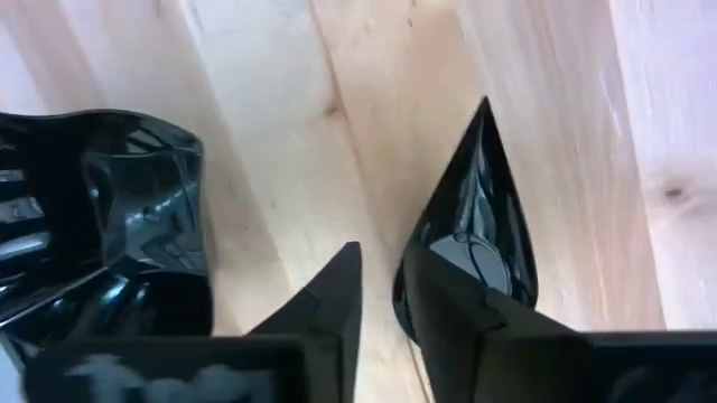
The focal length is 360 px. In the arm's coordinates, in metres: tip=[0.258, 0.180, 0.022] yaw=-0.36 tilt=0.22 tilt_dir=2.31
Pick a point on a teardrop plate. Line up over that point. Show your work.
Teardrop plate: pixel (476, 224)
Spot straight below the gripper: (400, 227)
Gap right in the image ≈ 0.028 m
Gap up in the image ≈ 0.006 m
Image right, in the arm's axes = (cos(yaw), sin(yaw)) = (cos(-0.36), sin(-0.36)) = (0.936, -0.352)
Image up, in the arm's axes = (-sin(yaw), cos(yaw)) = (0.352, 0.936)
Move = gap right × image right + gap up × image up = 0.028 × (0.936, -0.352) + 0.006 × (0.352, 0.936) = (0.028, -0.004) m
Target = tip + move = (0.258, 0.180) + (0.028, -0.004) = (0.286, 0.176) m
Length of the move = √(0.028² + (-0.004)²) = 0.028 m
Already lined up (within 0.02 m)? 0.028 ≥ 0.02, so no
